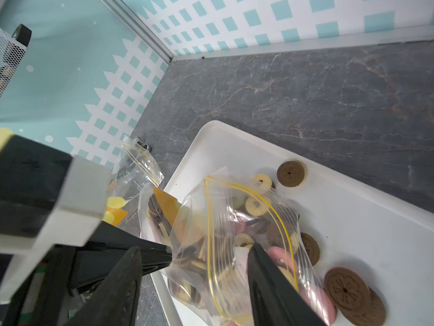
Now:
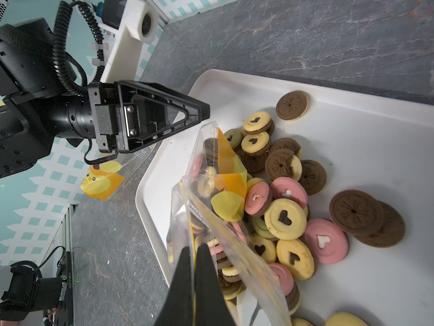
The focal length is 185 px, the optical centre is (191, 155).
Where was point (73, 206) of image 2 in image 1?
hidden
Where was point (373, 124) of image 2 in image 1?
[362, 206]
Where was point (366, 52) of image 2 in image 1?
[354, 135]
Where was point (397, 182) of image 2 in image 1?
[384, 266]
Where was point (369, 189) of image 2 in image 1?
[361, 272]
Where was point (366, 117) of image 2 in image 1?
[356, 198]
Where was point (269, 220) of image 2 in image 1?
hidden
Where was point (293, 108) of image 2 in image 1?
[292, 177]
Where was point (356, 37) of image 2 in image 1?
[346, 119]
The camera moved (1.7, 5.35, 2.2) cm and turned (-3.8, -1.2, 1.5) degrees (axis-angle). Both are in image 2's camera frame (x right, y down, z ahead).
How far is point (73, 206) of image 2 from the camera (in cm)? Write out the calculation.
In image 1: hidden, so can't triangulate
Estimated depth ≈ 72.7 cm
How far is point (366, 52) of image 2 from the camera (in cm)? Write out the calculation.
In image 1: (354, 135)
Lens distortion: small, but non-square pixels can throw off triangulation
Estimated depth ≈ 17.7 cm
